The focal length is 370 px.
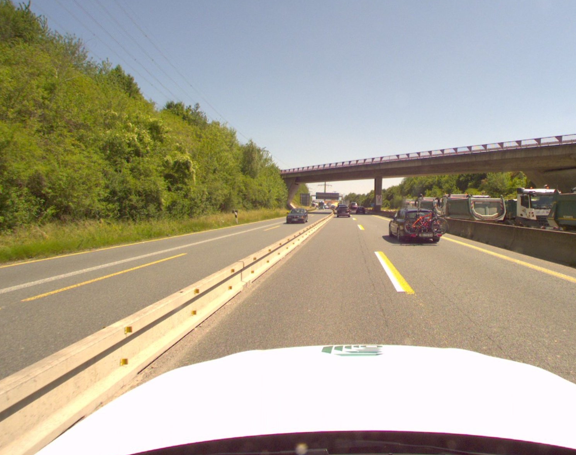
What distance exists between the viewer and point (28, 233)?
16.7m

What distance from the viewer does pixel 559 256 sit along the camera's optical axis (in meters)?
9.10

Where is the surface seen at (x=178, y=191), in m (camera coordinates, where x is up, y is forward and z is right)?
(2.64, 28.85, -7.65)

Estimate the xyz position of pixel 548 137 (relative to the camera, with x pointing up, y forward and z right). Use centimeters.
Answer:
(1020, 3871, 3037)

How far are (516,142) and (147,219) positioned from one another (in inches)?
1654

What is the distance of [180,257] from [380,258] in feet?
19.8

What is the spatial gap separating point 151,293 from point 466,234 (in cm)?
1451

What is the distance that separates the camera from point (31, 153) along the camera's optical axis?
57.6ft

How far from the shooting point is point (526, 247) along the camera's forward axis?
10987 mm

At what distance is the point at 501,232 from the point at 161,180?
1978 cm

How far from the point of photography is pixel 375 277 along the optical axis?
309 inches

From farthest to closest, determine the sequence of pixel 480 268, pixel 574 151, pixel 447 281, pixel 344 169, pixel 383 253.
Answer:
pixel 344 169, pixel 574 151, pixel 383 253, pixel 480 268, pixel 447 281

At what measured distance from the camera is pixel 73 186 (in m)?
20.7

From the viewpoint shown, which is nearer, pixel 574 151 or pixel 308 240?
pixel 308 240

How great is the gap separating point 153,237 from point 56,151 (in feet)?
20.7

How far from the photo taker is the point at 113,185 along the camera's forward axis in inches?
868

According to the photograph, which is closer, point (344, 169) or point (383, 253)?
point (383, 253)

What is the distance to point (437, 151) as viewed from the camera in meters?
53.7

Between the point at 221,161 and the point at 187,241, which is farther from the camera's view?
the point at 221,161

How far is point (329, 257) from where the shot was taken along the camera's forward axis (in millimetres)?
11013

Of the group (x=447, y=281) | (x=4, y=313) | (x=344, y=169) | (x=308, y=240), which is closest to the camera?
(x=4, y=313)

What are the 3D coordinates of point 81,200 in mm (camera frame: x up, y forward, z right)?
(1267, 18810, -9154)

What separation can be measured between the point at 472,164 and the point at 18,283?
55141 mm
